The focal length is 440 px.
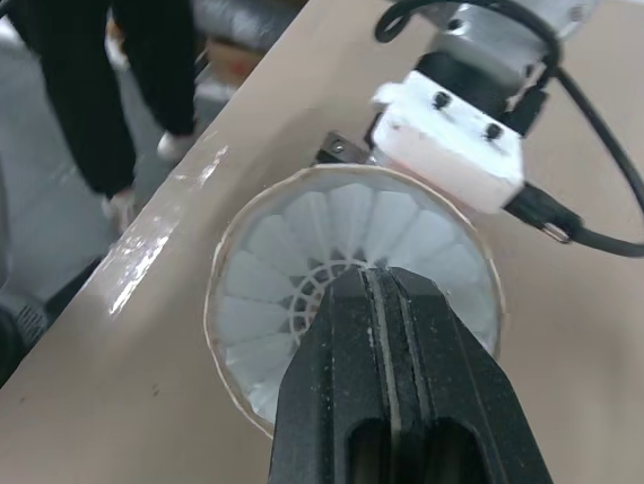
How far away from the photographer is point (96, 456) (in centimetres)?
20.3

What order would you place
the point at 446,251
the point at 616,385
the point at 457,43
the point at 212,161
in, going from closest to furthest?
1. the point at 446,251
2. the point at 457,43
3. the point at 616,385
4. the point at 212,161

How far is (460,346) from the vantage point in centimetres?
6.5

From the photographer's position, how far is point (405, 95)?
0.126 m

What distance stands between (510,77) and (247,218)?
0.124 metres

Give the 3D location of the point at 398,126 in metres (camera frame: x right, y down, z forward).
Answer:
(0.020, -0.031, 0.117)

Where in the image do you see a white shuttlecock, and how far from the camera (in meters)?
(316, 253), 0.110 meters

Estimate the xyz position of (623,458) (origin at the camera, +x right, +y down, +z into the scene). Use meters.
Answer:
(0.146, 0.105, 0.207)

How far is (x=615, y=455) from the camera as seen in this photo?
208mm

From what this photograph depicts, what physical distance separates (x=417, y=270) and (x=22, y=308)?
30.6 centimetres

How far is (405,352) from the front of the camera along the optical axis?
65 millimetres

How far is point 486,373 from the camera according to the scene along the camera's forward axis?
2.46 inches

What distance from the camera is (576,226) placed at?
16.1 cm

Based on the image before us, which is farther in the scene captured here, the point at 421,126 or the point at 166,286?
the point at 166,286

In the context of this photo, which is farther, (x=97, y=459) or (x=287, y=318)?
(x=97, y=459)

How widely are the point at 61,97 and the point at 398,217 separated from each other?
1002 millimetres

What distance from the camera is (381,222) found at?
109 millimetres

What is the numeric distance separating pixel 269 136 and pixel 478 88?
19.1cm
